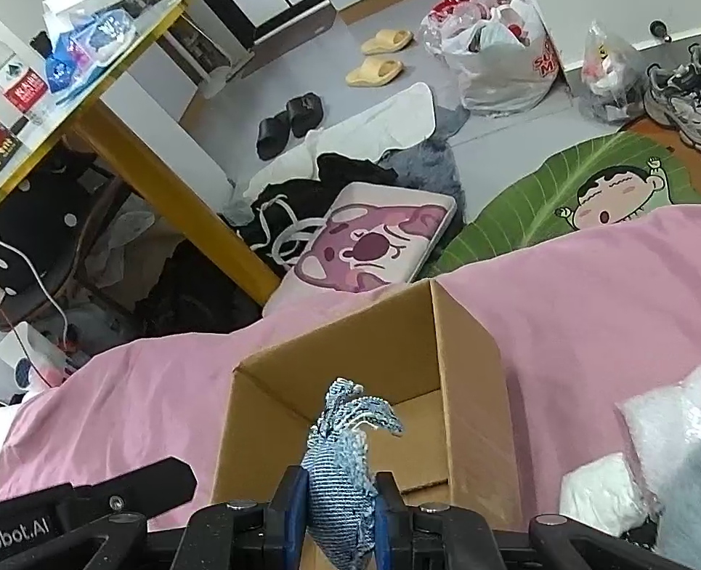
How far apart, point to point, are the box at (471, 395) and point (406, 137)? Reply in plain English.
Looks like 122.9 cm.
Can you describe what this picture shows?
A gripper holds a piece of frayed blue fabric over an open cardboard box on a pink cloth, with a cluttered floor of slippers, bags and mats beyond it.
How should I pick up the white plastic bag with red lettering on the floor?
Gather its top or handles together and lift it slowly while supporting the bottom, since it looks full and the thin plastic could tear.
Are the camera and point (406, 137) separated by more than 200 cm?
no
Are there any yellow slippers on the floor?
Yes, a pair of yellow slippers is on the floor near the top of the picture.
